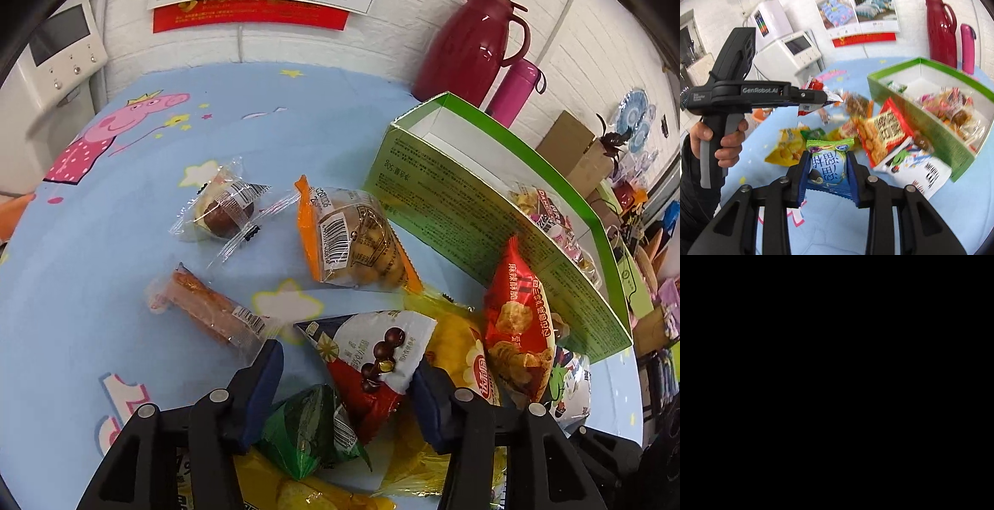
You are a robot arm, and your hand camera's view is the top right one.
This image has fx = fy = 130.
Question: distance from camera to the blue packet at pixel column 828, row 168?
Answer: 11.2 cm

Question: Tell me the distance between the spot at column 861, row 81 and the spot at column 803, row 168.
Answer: 42.3 cm

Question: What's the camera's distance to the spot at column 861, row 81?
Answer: 44.9 cm

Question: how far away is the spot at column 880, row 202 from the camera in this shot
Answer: 6.0 cm

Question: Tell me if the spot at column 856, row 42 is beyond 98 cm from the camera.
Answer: no

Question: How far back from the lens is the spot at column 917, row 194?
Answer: 6.4 cm

